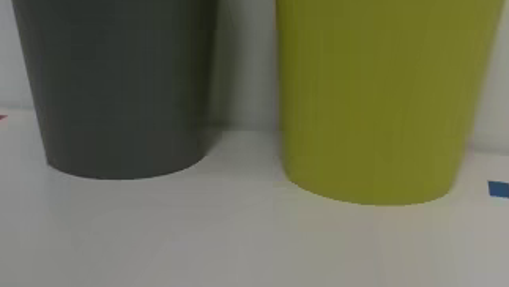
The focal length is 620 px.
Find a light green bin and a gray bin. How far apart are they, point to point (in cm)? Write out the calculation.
Light green bin: at (391, 44), depth ≈ 45.1 cm
Gray bin: at (115, 33), depth ≈ 48.9 cm
Gap in the image plane ≈ 21.1 cm
Depth gap = 48.9 - 45.1 = 3.8 cm
Straight-line distance = sqrt(gap in the image plane^2 + depth gap^2) = sqrt(21.1^2 + 3.8^2) = 21.4 cm
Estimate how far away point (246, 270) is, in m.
0.42
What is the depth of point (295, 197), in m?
0.53
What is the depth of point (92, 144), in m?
0.54
